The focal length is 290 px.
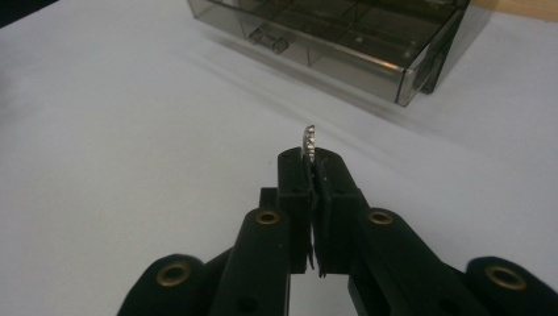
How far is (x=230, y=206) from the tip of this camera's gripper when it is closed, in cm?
10.0

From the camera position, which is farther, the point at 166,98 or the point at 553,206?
the point at 166,98

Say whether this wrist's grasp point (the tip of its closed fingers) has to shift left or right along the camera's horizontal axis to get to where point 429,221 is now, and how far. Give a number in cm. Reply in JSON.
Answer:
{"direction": "right", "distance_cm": 8.5}

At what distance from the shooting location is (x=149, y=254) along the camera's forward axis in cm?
18.7

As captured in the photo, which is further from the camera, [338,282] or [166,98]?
[166,98]

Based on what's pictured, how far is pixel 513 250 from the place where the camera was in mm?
161

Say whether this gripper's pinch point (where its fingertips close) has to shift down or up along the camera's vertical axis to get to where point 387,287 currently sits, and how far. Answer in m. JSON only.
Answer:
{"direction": "down", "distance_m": 0.017}

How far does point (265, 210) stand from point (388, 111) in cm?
18.8

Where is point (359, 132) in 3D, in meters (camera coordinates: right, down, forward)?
(0.064, -0.021, 0.223)

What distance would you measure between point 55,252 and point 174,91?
0.539ft

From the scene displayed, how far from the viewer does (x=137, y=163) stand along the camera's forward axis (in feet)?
0.765

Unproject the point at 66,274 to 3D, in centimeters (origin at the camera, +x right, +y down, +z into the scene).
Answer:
(-14.0, 7.6, 18.7)

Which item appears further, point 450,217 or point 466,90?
point 466,90

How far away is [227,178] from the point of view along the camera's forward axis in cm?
21.4

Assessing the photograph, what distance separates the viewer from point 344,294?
0.524 feet

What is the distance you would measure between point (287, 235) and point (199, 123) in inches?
7.99

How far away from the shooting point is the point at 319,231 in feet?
0.279

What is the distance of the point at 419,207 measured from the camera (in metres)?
0.183

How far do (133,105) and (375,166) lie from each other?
0.750 feet

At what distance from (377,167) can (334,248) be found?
13.5cm

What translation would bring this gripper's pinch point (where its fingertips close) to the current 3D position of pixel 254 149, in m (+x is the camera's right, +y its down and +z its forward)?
(-0.027, -0.016, 0.114)

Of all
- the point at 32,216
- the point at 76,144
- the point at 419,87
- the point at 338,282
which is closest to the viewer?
the point at 338,282

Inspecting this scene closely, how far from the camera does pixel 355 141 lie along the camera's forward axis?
0.717 ft

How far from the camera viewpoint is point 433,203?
18.3 cm

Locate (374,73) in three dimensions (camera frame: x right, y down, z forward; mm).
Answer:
(62, -55, 182)

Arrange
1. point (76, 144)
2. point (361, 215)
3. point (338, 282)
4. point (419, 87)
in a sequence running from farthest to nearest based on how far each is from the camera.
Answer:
point (76, 144)
point (419, 87)
point (338, 282)
point (361, 215)

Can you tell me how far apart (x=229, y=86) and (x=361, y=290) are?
237 millimetres
